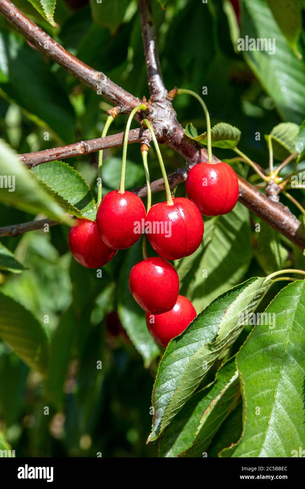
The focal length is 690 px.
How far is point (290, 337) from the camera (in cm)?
26.7
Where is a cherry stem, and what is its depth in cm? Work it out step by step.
Pixel: (100, 160)
Edges: (97, 206), (108, 115)
Apparent span = √((108 - 97)² + (206 - 115)²) = 92 px
Physical span ≈ 3.6 cm
Distance from the camera = focal length · physical span / apparent span = 690 · 3.6 / 92 = 27.0 cm
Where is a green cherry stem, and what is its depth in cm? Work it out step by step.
Pixel: (149, 194)
Edges: (145, 145), (145, 259)
Apparent span = 259 - 145 = 114 px
Physical span ≈ 4.5 cm
Distance from the camera = focal length · physical span / apparent span = 690 · 4.5 / 114 = 27.2 cm
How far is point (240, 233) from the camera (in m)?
0.338
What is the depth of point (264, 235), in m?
0.334
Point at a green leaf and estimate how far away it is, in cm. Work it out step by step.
Pixel: (199, 349)
Edges: (148, 439), (254, 278)
Apparent span = √((254 - 148)² + (439 - 278)²) = 193 px
Physical span ≈ 7.3 cm
Distance from the camera = focal length · physical span / apparent span = 690 · 7.3 / 193 = 26.1 cm
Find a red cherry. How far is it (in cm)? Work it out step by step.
Pixel: (174, 228)
Edges: (171, 259), (178, 197)
Apparent span = √((178 - 171)² + (259 - 197)²) = 62 px
Physical span ≈ 2.3 cm
Distance from the camera = focal length · physical span / apparent span = 690 · 2.3 / 62 = 25.6 cm
